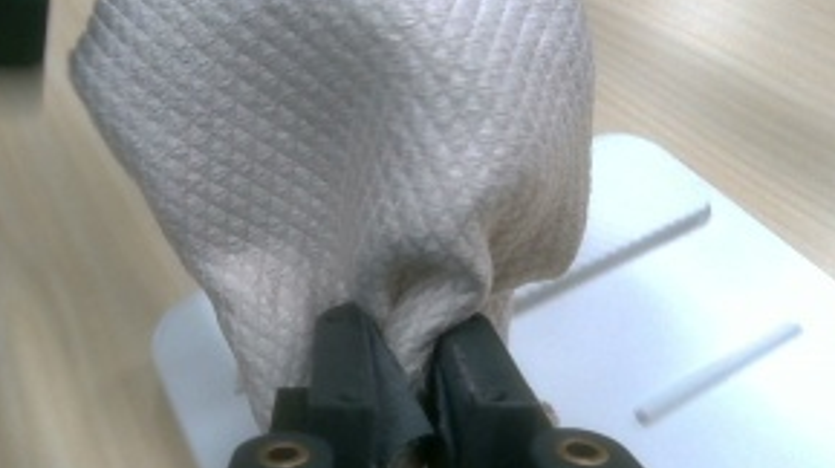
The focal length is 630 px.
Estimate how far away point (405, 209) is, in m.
0.08
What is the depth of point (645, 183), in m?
0.18
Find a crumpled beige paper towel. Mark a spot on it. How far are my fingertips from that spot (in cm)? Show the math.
Where the fingertips would meet: pixel (389, 348), depth ≈ 11.2 cm
Crumpled beige paper towel: pixel (365, 125), depth ≈ 8.4 cm
Forward = object depth − fingertip depth = 8.4 − 11.2 = -2.8 cm
Right of the fingertips ≈ -0.5 cm
Down from the fingertips ≈ -3.1 cm
Distance = √(forward² + right² + down²) = √((-2.8)² + (-0.5)² + (-3.1)²) = 4.2 cm
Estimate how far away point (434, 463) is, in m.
0.08
